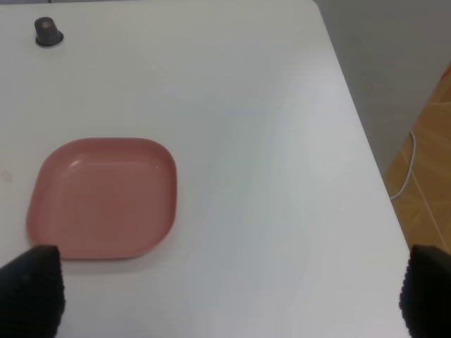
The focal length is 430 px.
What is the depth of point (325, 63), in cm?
56.9
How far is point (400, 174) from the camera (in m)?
1.380
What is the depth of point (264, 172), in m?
0.451
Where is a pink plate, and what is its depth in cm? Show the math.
Position in the image: (103, 198)
Edges: (31, 198), (175, 198)
Apparent size = 175 − 31 = 144 px
Physical size ≈ 13.4 cm
Distance from the camera = focal length × physical size / apparent size = 430 × 13.4 / 144 = 40.0 cm
